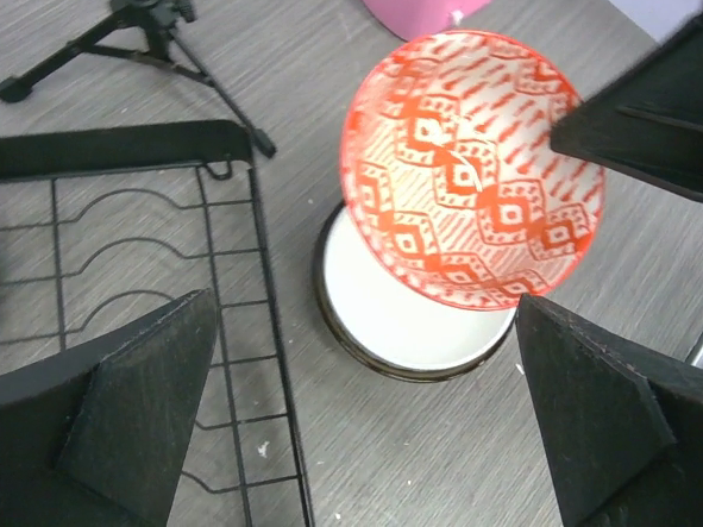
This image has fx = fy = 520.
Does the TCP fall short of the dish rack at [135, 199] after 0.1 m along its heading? Yes.
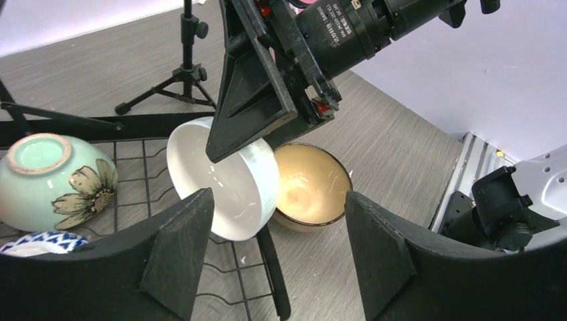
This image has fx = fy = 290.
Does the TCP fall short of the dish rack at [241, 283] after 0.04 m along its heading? No.
